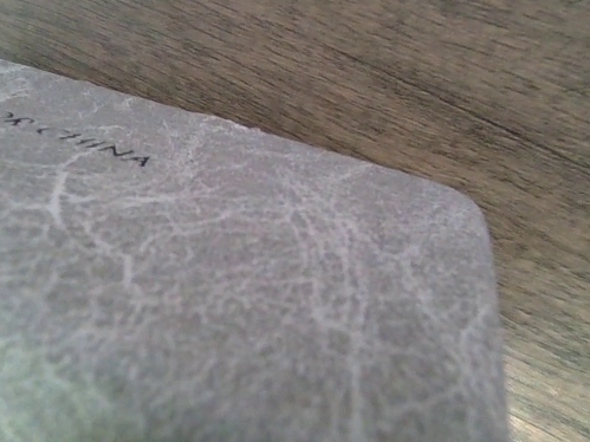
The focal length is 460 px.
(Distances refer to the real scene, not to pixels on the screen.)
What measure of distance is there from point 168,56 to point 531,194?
0.090m

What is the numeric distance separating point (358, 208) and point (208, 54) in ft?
0.212

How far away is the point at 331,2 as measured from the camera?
3.94 inches

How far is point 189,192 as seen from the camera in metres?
0.061

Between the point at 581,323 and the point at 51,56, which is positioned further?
the point at 51,56

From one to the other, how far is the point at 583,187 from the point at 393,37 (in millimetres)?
49

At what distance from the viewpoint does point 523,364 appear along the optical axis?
0.342 ft

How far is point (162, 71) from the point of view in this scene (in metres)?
0.116

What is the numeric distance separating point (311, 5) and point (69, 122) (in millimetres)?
58

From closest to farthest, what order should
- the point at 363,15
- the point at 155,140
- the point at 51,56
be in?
the point at 155,140
the point at 363,15
the point at 51,56

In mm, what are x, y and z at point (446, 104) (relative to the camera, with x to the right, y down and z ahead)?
(32, -25, 98)

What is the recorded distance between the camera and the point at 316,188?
7.3 cm

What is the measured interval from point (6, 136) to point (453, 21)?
8.5 cm

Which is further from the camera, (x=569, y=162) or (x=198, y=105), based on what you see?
(x=198, y=105)

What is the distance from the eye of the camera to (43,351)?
0.033 m

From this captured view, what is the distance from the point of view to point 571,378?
0.334 feet

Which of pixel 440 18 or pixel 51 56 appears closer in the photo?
pixel 440 18

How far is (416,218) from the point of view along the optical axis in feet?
0.237

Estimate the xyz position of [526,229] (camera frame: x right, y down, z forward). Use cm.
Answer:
(4.8, 0.2, 9.8)

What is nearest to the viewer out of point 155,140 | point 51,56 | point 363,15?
point 155,140

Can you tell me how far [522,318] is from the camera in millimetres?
102

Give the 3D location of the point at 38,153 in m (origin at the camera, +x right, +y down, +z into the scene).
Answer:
(-0.035, -0.009, 0.061)

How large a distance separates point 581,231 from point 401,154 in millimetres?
39
